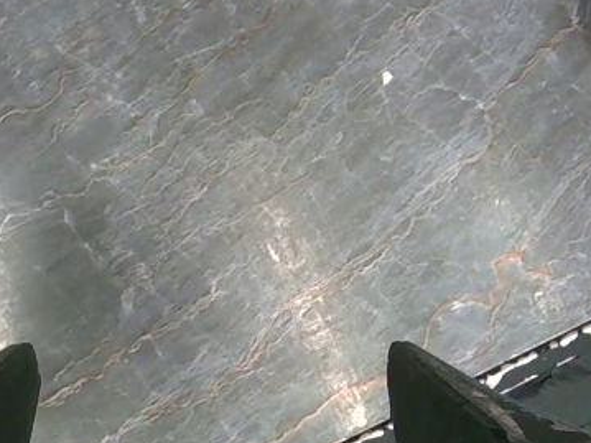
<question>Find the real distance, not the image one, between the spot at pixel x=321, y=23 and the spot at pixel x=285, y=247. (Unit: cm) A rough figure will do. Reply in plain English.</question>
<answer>That's roughly 8 centimeters.</answer>
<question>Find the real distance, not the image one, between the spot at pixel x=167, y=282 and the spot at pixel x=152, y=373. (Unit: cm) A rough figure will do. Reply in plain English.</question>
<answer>That's roughly 3 centimeters.</answer>
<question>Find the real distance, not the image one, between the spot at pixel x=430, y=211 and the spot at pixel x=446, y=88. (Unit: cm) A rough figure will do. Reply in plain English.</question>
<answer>That's roughly 5 centimeters.</answer>
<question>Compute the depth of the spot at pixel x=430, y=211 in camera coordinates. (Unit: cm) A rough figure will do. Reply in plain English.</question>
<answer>I'd estimate 26 centimeters.</answer>
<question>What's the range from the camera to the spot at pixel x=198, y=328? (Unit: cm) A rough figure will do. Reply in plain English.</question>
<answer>Around 23 centimeters.</answer>
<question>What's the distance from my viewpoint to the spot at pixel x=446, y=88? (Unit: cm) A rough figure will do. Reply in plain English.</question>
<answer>The depth is 26 centimeters.</answer>
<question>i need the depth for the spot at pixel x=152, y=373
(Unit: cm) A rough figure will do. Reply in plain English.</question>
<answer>23 centimeters or so.</answer>
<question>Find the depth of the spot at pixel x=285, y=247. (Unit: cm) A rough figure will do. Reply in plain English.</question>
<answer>Maybe 24 centimeters.</answer>
